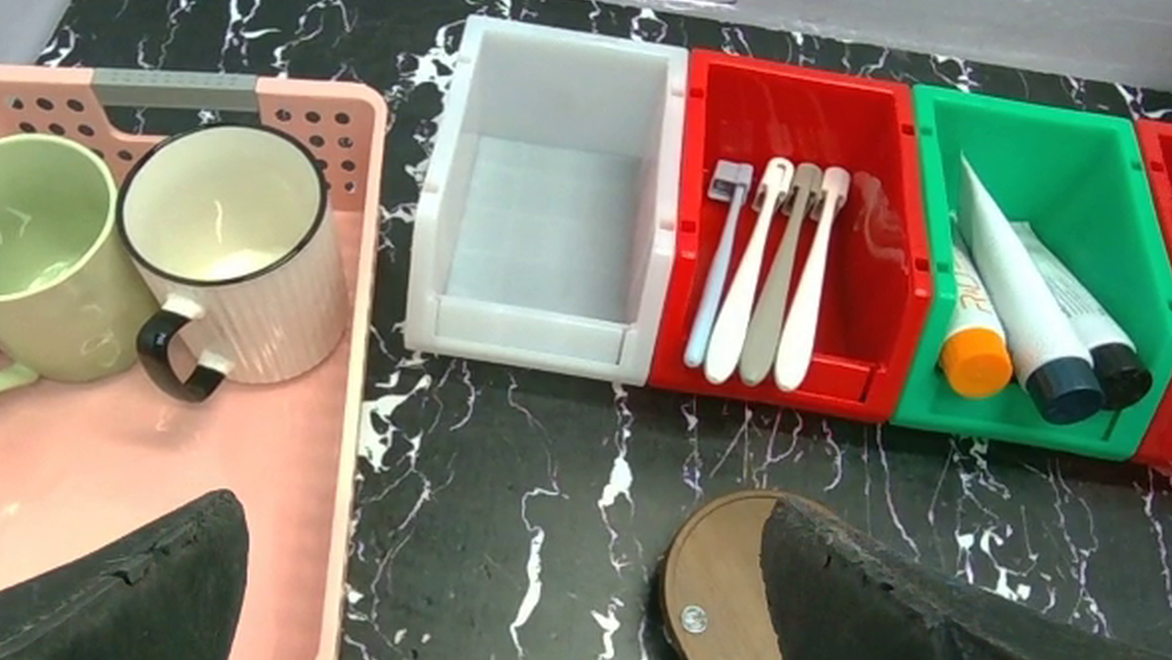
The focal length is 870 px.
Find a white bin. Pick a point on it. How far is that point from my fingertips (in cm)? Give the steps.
Where the fingertips would meet: pixel (502, 516), depth: about 14.9 cm
White bin: pixel (547, 216), depth: about 49.4 cm
Ahead = object depth - fingertip depth = 49.4 - 14.9 = 34.5 cm
Right of the fingertips: about 2.0 cm
Down from the fingertips: about -13.0 cm
Distance = sqrt(ahead^2 + right^2 + down^2) = sqrt(34.5^2 + 2.0^2 + (-13.0)^2) = 36.9 cm
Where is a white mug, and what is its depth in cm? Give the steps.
Pixel: (224, 216)
Edges: (205, 129), (254, 381)
Apparent size = sqrt((254 - 205)^2 + (381 - 129)^2) = 257 px
Real size: about 11.6 cm
Depth = focal length * real size / apparent size = 870 * 11.6 / 257 = 39.3 cm
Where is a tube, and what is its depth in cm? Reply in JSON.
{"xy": [1051, 355], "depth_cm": 38.8}
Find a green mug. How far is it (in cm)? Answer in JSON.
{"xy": [12, 246], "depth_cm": 40.3}
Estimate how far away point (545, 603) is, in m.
0.395
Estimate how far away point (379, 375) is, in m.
0.443
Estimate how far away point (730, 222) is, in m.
0.466
